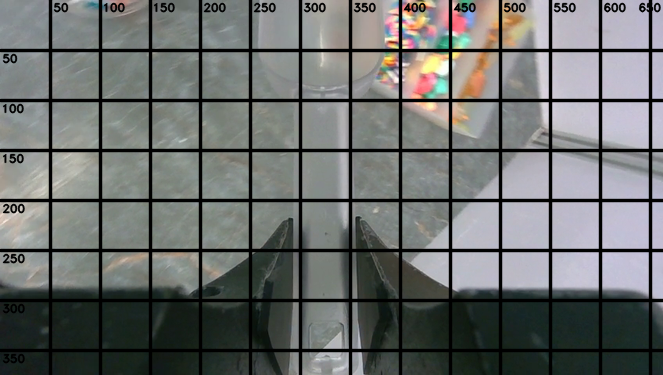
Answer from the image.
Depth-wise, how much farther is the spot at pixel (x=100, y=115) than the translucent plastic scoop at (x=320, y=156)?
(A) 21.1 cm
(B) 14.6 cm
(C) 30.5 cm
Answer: B
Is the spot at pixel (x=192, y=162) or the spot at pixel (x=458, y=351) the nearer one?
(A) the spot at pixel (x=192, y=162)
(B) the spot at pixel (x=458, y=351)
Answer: B
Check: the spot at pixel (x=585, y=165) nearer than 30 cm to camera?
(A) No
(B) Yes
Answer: A
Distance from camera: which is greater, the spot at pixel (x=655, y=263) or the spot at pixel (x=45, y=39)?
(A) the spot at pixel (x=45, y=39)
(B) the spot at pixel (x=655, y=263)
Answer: B
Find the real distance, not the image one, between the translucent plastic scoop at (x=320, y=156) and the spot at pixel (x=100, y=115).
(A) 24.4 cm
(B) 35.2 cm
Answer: A
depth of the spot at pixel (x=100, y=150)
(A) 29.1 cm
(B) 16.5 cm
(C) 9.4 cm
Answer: A
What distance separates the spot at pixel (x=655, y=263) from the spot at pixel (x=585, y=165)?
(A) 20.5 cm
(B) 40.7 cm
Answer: A
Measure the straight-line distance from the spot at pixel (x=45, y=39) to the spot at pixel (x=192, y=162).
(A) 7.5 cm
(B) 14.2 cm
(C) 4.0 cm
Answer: B
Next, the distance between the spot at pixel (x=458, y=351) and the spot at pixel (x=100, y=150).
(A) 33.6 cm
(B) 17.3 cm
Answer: A
